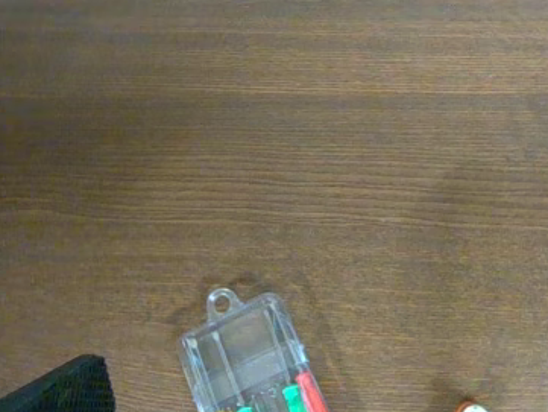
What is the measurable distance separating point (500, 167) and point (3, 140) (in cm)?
39.1

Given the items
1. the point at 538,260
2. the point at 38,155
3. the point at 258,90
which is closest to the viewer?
the point at 538,260

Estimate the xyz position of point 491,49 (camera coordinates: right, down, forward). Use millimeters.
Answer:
(167, -121, 359)

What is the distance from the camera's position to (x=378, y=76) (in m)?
0.373

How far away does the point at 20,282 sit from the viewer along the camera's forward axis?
0.385 m

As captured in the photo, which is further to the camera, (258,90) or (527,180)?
(258,90)

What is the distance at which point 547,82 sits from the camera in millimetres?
339

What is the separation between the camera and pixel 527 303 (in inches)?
11.55

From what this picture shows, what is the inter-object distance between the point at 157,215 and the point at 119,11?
0.201 m

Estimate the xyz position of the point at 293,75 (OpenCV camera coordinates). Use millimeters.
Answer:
(17, -103, 391)

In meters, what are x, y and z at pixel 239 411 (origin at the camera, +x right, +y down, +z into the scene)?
(-0.021, 0.126, 0.309)

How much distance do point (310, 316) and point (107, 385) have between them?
0.767 feet

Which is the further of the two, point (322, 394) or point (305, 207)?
point (305, 207)

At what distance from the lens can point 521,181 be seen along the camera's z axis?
1.048 feet

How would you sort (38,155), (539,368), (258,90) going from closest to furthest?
(539,368) → (258,90) → (38,155)

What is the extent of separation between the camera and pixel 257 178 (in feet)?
1.207

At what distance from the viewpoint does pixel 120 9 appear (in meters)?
0.456

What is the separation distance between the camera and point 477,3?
37.5cm

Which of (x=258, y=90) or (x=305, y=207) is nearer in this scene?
(x=305, y=207)

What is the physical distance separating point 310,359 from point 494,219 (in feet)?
0.502

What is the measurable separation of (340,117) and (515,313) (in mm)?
185

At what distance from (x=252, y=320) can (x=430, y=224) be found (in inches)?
5.31

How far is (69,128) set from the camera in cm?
42.3
